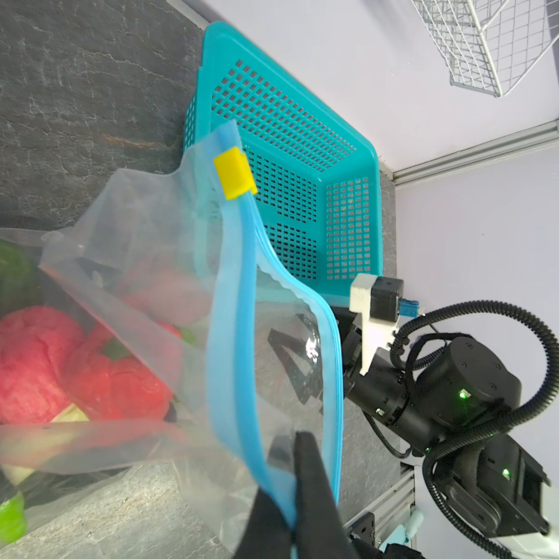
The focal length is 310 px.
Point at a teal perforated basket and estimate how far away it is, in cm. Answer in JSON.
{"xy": [314, 160], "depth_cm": 54.1}
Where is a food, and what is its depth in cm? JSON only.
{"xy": [9, 364], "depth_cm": 19.5}
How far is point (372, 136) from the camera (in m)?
0.731
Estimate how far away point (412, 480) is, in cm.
79.4
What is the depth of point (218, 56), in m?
0.338
